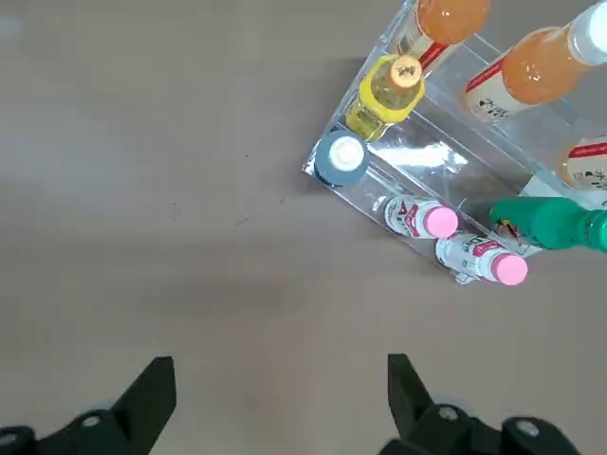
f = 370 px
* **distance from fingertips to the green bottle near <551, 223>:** 40 centimeters.
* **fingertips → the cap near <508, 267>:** 40 centimeters.
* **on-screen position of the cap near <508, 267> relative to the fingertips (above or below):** Above.
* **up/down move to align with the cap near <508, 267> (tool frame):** 3 centimeters down.
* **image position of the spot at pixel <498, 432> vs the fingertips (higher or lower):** Lower.
